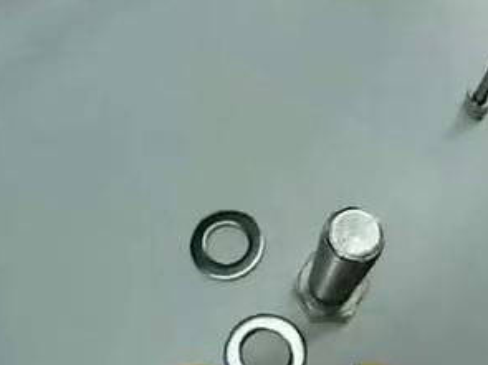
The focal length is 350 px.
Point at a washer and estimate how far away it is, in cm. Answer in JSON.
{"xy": [280, 326], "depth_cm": 15.4}
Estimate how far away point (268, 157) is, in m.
0.20
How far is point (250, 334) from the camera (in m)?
0.15
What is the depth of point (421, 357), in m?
0.15
